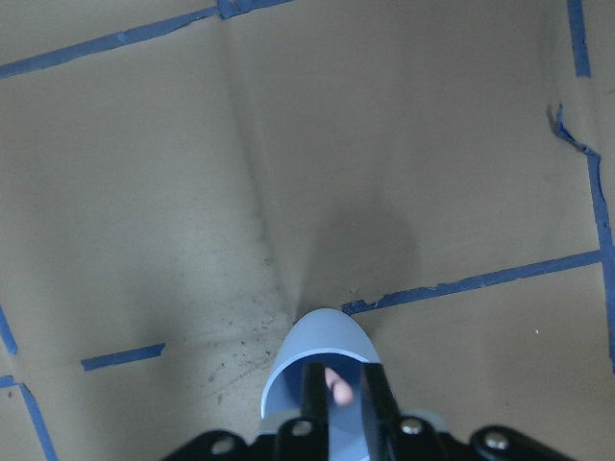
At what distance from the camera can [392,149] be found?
331 mm

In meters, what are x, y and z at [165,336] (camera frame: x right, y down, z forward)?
(-0.121, 0.089, 0.363)

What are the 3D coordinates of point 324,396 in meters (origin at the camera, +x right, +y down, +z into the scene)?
(0.003, 0.052, 0.137)

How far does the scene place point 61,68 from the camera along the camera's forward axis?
1.075 feet

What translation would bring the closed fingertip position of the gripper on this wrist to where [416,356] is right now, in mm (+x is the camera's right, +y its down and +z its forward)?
(73, 45, 200)

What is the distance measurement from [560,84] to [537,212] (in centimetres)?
9.4

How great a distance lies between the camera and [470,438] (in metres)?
0.105

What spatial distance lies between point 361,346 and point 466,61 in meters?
0.213

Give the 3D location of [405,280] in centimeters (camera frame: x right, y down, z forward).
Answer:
(7.3, 4.2, 34.9)

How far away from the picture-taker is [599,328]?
0.351 metres

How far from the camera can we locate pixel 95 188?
13.52 inches

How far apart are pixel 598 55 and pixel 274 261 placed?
0.280 metres

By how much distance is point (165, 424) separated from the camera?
37.8cm

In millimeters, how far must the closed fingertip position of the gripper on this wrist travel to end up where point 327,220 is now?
194

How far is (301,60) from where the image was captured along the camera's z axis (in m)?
0.322

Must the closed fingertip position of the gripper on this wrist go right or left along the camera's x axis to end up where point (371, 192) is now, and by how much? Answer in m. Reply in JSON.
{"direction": "right", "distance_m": 0.033}

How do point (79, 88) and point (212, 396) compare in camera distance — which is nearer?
point (79, 88)

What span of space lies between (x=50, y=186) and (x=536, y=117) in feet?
1.218

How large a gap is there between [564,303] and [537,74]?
6.96 inches

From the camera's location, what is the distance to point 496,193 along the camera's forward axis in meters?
0.334

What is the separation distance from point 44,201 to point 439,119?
1.015ft

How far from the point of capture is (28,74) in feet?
1.080

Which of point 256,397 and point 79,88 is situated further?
point 256,397

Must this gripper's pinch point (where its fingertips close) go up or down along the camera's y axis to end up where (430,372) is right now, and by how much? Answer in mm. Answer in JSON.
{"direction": "down", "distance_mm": 58}
